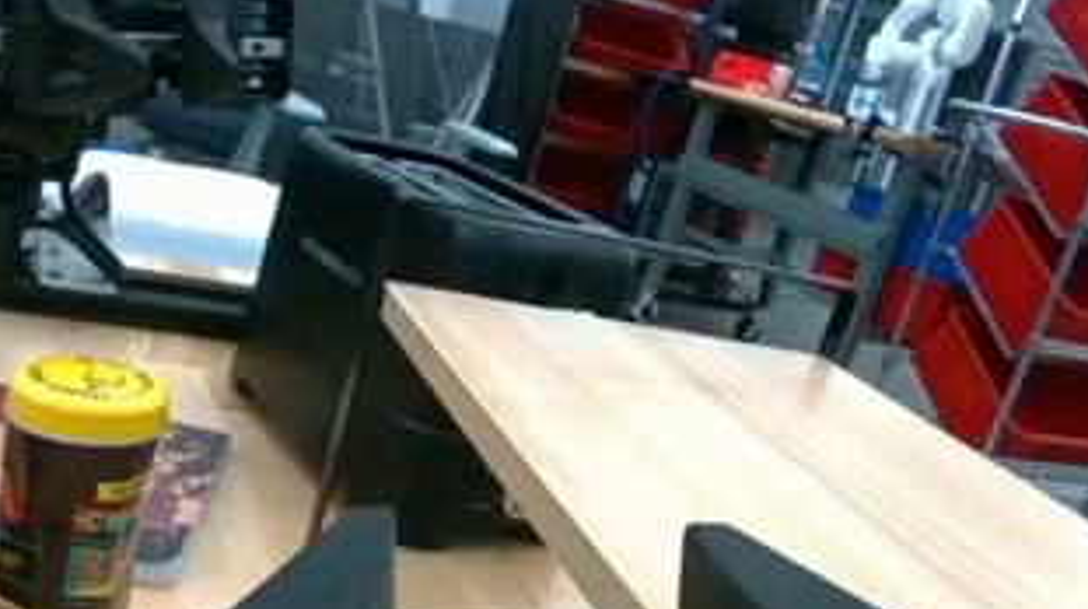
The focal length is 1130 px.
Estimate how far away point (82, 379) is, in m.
0.350
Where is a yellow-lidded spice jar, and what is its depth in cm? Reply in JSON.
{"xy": [89, 404], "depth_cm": 33.5}
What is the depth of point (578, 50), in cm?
445.3
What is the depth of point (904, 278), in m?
3.385
